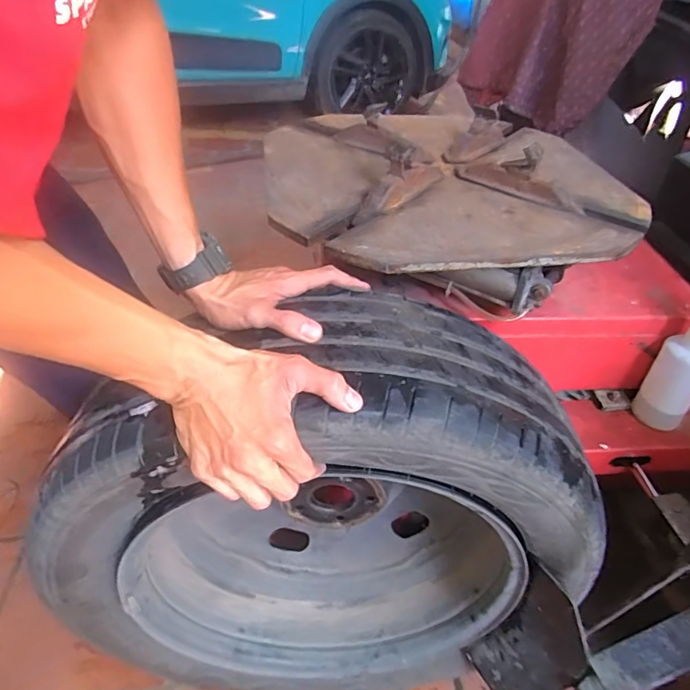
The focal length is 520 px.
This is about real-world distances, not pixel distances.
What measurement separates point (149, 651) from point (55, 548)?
0.871ft

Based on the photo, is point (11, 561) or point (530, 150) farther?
point (11, 561)

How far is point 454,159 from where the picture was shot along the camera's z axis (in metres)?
0.863

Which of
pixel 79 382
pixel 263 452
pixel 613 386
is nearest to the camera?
pixel 263 452

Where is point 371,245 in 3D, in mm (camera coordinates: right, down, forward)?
(36, -125, 636)

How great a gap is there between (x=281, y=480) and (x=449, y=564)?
0.506 meters

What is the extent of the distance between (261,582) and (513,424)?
0.569 meters

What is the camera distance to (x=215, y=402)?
1.392 ft

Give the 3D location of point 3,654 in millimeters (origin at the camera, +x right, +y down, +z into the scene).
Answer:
(-573, 524, 935)

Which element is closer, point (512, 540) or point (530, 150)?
point (512, 540)

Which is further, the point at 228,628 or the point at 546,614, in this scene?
the point at 228,628

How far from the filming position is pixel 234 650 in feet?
2.575

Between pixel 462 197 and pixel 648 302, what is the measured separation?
0.409 m

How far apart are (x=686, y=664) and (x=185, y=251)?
79.4cm

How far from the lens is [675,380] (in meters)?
0.879

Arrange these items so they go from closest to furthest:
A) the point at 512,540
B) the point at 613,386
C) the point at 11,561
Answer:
the point at 512,540
the point at 613,386
the point at 11,561

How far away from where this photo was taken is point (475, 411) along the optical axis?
475 millimetres

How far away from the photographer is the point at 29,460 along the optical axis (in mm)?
1258

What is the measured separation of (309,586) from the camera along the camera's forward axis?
892 mm

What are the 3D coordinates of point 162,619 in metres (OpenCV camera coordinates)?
(-0.236, 0.360, 0.707)

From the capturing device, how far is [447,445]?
452mm

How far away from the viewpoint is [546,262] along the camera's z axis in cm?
64.0

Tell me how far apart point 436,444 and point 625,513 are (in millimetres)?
678
